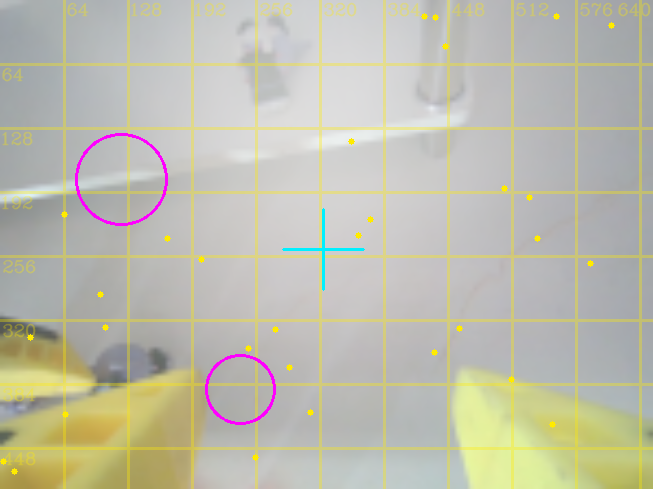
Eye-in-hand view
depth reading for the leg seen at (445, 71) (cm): 21.4
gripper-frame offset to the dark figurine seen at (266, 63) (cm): left 3.9, up 6.2 and forward 19.8
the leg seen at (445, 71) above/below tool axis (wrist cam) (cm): up 5.9
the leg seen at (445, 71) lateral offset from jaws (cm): right 6.2
